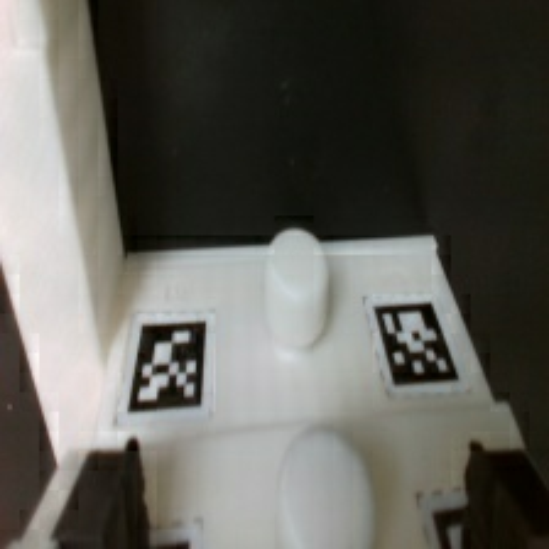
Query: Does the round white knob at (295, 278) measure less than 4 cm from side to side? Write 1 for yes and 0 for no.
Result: 1
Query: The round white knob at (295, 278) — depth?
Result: 109 mm
